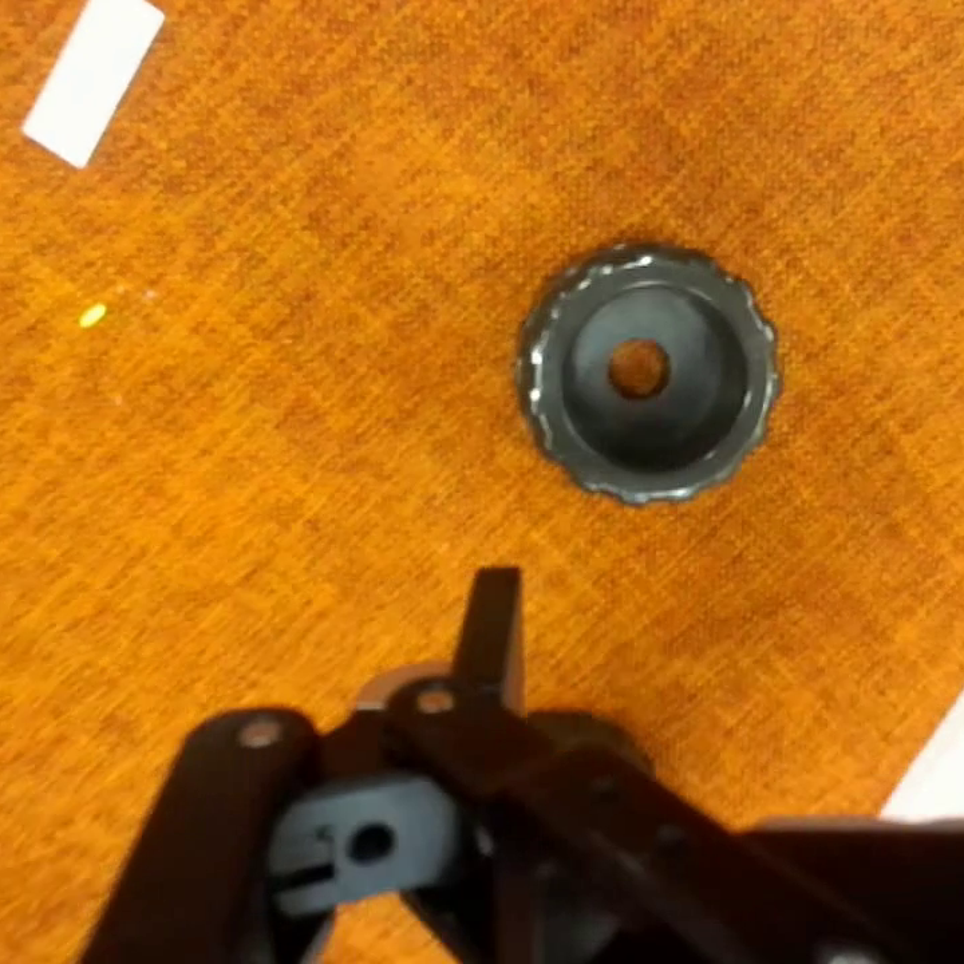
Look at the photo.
[request] is the black disc seen at (546, 380) thinner than 3.6 inches across
[reply] Yes
[request] Work out how far the black disc seen at (546, 380) is from the camera's viewpoint. A rough figure will do. Don't use digits.
[reply] Nine inches
[request] I want to know how far the small white strip seen at (90, 79) is from the camera. A rough figure will do. Don't use digits.
[reply] Eight inches
